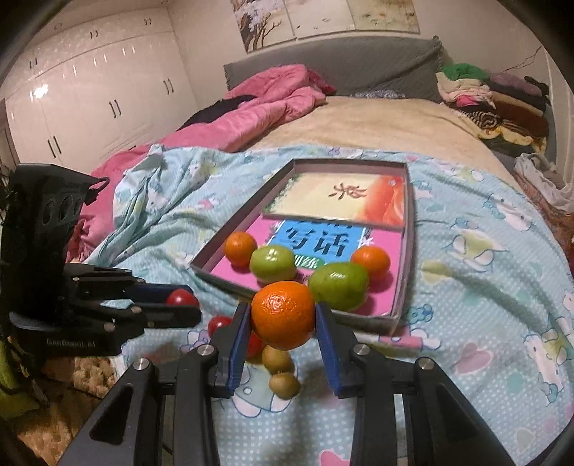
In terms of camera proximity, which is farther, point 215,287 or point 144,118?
point 144,118

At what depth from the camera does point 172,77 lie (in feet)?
5.958

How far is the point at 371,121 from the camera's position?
68.1 cm

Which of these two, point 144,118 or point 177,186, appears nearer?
point 177,186

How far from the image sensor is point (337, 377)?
67mm

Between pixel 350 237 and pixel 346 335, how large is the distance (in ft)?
0.606

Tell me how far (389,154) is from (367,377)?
472 mm

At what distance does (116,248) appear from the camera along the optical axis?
335 millimetres

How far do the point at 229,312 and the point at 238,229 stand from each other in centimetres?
13.2

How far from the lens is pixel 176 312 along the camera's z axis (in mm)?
135

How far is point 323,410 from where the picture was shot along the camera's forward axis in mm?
134

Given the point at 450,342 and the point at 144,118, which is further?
the point at 144,118

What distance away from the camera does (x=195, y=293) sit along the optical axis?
0.765 feet

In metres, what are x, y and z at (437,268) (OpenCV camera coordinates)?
(0.155, 0.018, 0.185)

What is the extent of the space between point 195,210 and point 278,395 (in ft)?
1.073

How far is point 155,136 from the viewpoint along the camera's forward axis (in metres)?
1.935

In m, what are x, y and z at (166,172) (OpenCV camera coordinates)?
(-0.295, -0.195, 0.466)

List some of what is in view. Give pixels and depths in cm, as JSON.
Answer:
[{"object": "orange", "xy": [282, 314], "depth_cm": 11.2}]
